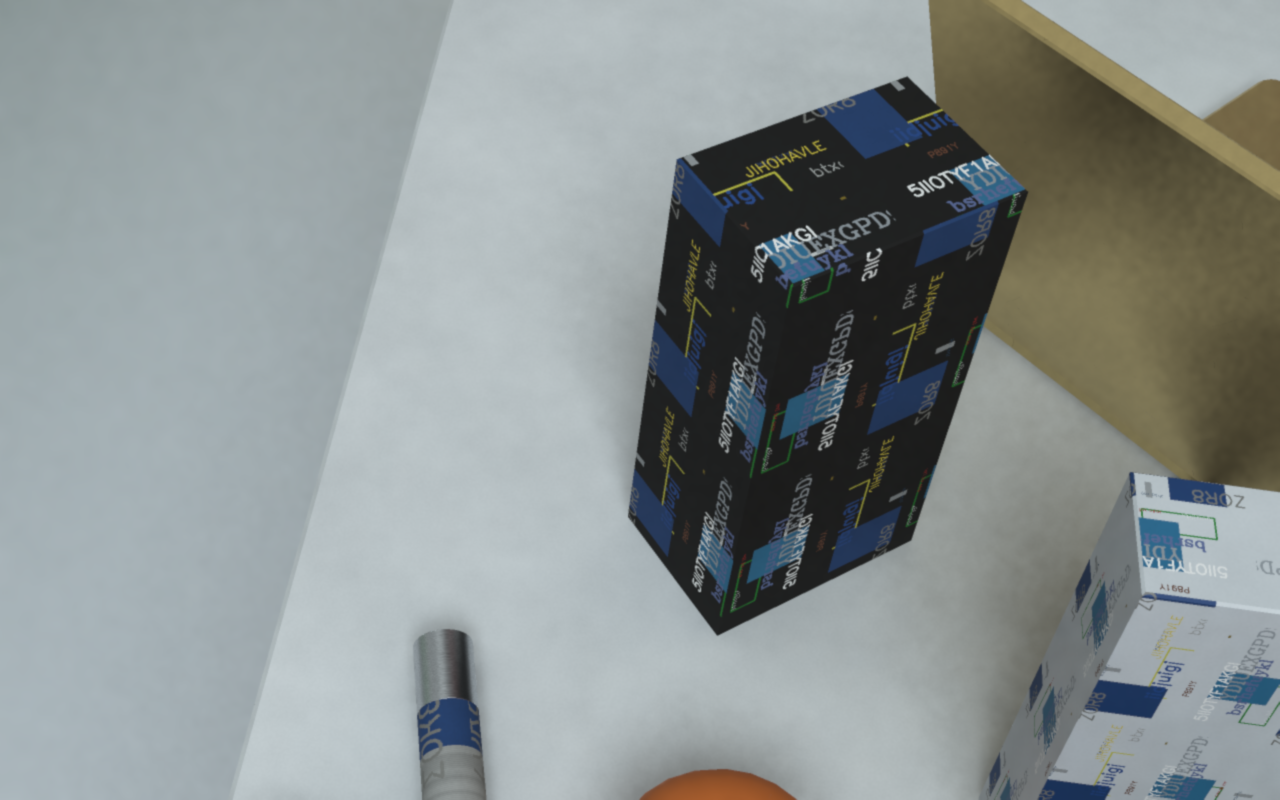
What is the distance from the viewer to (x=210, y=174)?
168.0 centimetres

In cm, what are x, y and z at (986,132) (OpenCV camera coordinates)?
(12.3, -9.5, 64.7)

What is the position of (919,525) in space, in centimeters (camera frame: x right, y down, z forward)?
(10.8, 4.9, 70.7)

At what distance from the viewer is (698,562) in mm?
655

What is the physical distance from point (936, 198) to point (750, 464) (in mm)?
104

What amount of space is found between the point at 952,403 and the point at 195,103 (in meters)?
1.258

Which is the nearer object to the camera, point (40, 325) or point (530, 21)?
point (530, 21)

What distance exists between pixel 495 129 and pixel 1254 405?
0.365 meters

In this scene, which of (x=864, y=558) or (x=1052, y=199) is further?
(x=864, y=558)

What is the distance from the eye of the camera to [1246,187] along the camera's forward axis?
540 mm

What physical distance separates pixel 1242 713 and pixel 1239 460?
7.77 inches

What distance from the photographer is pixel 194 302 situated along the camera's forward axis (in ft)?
5.165

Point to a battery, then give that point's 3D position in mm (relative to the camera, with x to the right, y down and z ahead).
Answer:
[448, 717], at (-64, 106, 609)

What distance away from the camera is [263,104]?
1749 millimetres

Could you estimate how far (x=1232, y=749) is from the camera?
0.516m

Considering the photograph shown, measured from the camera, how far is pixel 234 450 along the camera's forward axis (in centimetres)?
147.3

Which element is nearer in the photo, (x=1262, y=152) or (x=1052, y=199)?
(x=1052, y=199)

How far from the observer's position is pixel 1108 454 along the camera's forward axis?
2.424 feet
